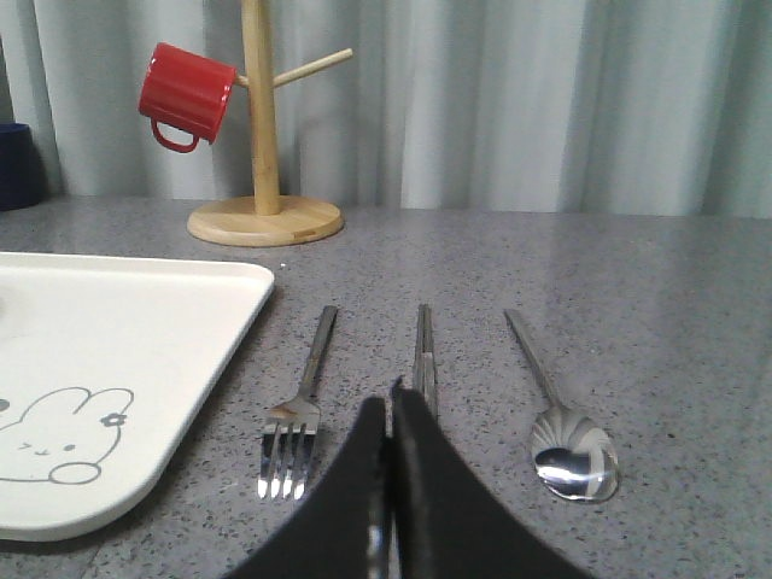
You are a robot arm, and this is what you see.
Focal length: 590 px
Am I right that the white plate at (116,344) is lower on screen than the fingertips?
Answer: No.
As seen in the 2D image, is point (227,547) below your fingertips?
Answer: Yes.
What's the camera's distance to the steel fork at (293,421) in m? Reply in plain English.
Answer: The steel fork at (293,421) sits 0.264 meters from the camera.
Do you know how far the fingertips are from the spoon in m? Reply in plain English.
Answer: The spoon is located 0.175 meters from the end effector's fingertips.
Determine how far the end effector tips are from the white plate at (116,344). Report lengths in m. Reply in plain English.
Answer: Measured from the fingertips, the white plate is 0.287 meters away.
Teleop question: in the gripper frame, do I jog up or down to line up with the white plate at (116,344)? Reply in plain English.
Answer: For pointing at the white plate at (116,344), the required vertical shift in the tool frame is down.
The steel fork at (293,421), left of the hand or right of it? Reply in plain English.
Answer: Relative to the end effector, the steel fork at (293,421) falls on the left.
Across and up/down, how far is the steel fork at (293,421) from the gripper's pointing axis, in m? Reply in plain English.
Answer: Aligning the claw with the steel fork at (293,421) in the gripper's frame takes 0.043 meters to the left and 0.083 meters down.
